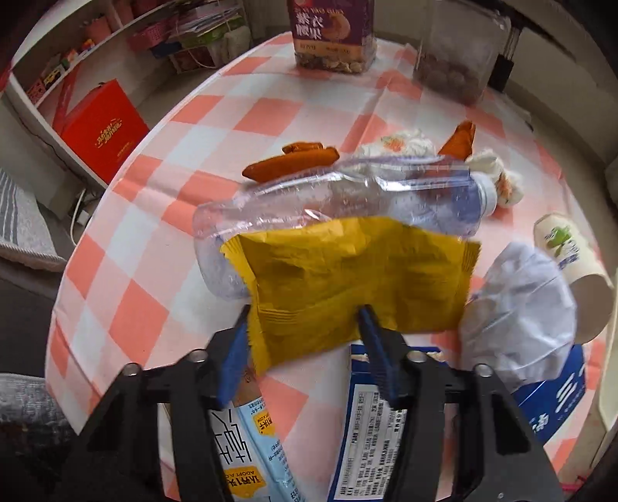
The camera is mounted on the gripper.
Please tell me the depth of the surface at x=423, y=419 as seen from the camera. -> 1.8 inches
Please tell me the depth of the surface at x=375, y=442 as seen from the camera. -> 3.7 inches
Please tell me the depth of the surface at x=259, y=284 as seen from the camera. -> 4.0 inches
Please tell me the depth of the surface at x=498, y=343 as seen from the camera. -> 3.4 inches
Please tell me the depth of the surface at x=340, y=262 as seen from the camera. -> 3.9 inches
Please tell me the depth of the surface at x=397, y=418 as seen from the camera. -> 3.9 inches
